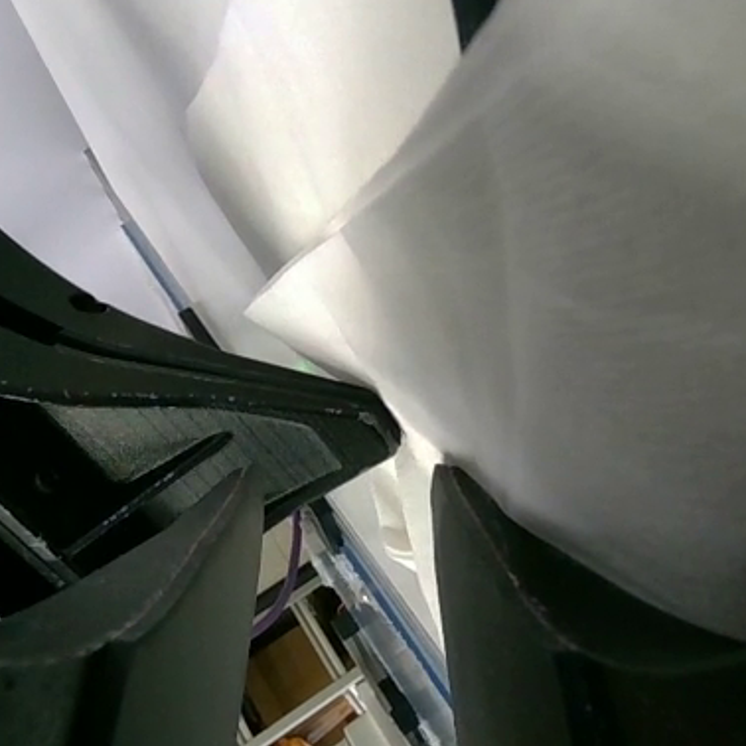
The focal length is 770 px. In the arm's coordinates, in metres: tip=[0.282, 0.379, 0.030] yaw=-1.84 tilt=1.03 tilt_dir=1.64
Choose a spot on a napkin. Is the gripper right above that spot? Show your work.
Napkin: pixel (668, 265)
Where the gripper would land: (420, 426)
Offset right in the image ≈ 0.021 m
Offset up in the image ≈ 0.086 m
Image right, in the arm's axes = (cos(yaw), sin(yaw)) = (cos(-1.84), sin(-1.84)) = (-0.266, -0.964)
Image up, in the arm's axes = (-sin(yaw), cos(yaw)) = (0.964, -0.266)
Move = offset right · image right + offset up · image up = 0.021 · (-0.266, -0.964) + 0.086 · (0.964, -0.266) = (0.077, -0.043) m
New position = tip + move = (0.282, 0.379) + (0.077, -0.043) = (0.359, 0.336) m
Length of the move = √(0.077² + (-0.043)²) = 0.088 m
Lined up (within 0.02 m)? 0.088 ≥ 0.02, so no
